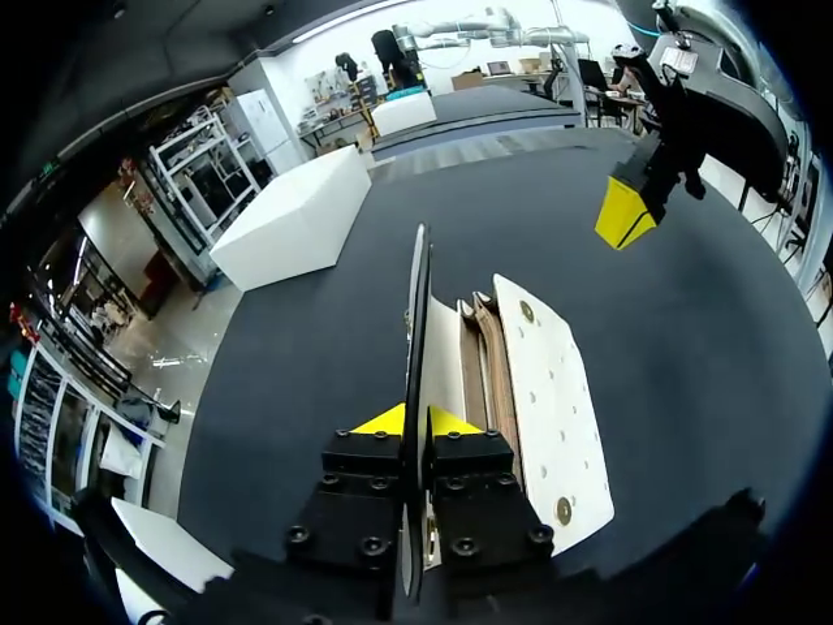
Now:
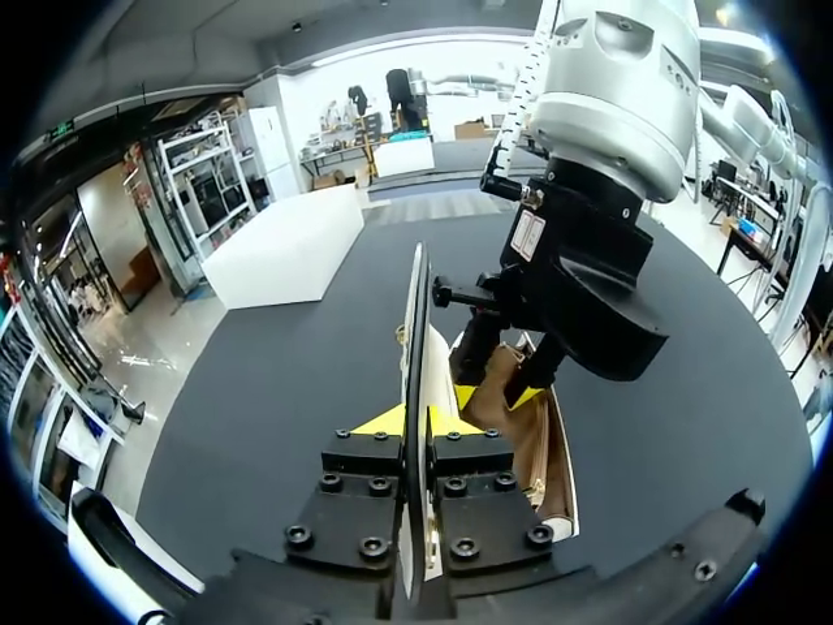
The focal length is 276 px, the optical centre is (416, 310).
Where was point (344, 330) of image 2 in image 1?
[362, 293]
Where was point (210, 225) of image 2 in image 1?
[218, 215]
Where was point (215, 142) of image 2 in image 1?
[208, 135]
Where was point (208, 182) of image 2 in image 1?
[209, 174]
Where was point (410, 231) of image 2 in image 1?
[419, 182]
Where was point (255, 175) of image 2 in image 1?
[255, 157]
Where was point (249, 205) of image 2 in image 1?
[254, 187]
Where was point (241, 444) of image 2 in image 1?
[270, 427]
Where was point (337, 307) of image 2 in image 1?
[353, 270]
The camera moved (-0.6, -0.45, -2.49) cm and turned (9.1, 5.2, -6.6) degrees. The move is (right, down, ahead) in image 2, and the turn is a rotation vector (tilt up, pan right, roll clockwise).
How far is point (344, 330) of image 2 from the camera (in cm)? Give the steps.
Same point in image 1: (362, 293)
Lens distortion: small
With the camera's turn undone = (362, 293) rotated by (-9.1, -5.2, 6.6) degrees = (335, 329)
Shift in x = 335 - 344 = -9 px, too small to triangulate
Depth by eye ~ 47.6 cm
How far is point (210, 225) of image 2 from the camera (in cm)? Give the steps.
Same point in image 1: (218, 215)
Lens distortion: too large to triangulate
Depth by eye ~ 251.4 cm
